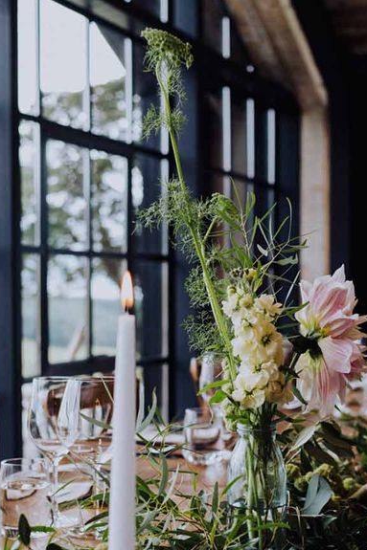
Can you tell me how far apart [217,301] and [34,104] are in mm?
2540

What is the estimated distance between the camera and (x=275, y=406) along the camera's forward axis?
1192mm

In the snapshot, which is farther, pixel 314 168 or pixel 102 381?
pixel 314 168

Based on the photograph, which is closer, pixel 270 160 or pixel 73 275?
pixel 73 275

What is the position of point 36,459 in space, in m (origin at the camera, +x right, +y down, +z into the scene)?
(-0.18, 0.23, 1.26)

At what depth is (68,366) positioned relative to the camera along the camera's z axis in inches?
153

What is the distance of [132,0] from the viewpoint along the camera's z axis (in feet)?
14.7

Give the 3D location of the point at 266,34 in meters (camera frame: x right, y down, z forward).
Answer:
(0.46, -1.32, 5.72)

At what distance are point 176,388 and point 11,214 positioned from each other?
5.82 ft

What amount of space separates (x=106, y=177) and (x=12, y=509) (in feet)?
10.5

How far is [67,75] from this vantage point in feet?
12.8

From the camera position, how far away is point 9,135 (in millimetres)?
3349

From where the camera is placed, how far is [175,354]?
4.88 meters

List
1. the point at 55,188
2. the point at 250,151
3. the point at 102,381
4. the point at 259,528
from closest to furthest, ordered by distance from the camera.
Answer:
the point at 259,528, the point at 102,381, the point at 55,188, the point at 250,151

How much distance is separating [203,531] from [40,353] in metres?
2.65

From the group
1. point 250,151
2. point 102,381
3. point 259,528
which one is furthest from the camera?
point 250,151

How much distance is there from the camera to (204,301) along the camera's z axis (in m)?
1.32

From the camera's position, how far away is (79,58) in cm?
402

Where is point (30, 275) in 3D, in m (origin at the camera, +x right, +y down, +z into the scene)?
(-0.55, 0.00, 3.65)

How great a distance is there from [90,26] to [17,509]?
3.27 m

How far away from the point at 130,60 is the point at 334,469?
130 inches

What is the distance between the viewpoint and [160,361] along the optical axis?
4.79 meters

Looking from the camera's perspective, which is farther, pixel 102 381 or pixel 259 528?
pixel 102 381
